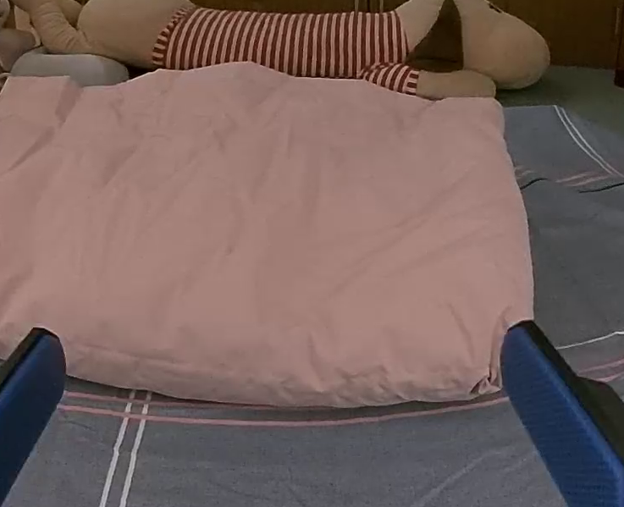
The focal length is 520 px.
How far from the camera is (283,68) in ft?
3.312

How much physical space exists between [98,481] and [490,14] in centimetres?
103.8

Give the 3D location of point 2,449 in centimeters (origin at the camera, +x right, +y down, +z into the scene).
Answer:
(-5.6, 3.8, 7.9)

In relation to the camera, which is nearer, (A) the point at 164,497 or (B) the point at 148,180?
(A) the point at 164,497

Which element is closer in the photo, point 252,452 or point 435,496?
point 435,496

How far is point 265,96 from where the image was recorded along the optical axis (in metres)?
0.485

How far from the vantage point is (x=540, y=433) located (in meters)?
0.096

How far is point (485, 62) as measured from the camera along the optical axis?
0.942m

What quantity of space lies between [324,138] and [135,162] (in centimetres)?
16.6

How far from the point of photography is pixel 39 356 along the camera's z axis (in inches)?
3.86

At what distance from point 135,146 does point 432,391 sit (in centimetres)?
32.0

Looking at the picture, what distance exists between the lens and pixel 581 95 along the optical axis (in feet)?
3.334

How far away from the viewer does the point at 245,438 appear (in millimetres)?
351

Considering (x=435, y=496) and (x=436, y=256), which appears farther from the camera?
(x=436, y=256)

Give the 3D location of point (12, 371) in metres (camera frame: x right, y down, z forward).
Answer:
(-0.058, 0.025, 0.089)

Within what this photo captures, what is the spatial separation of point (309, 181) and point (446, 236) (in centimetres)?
11.7

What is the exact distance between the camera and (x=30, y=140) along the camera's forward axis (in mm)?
460

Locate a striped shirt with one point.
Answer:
(294, 38)
